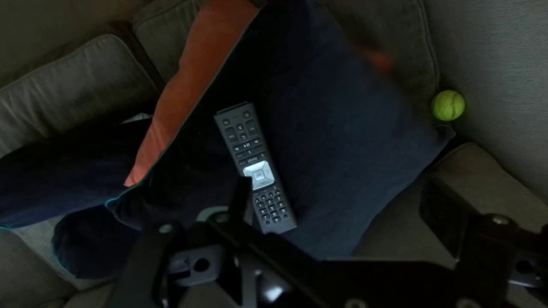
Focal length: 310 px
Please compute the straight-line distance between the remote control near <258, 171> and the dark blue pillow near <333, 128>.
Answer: 0.118 meters
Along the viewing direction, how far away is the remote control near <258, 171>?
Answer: 0.399 meters
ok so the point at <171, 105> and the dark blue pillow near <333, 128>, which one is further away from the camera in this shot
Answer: The point at <171, 105>
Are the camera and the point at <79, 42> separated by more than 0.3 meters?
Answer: Yes
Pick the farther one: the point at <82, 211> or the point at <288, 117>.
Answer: The point at <82, 211>
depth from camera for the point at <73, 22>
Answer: 0.878 meters
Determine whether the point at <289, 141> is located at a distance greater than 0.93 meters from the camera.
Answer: No
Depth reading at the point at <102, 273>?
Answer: 0.721 meters
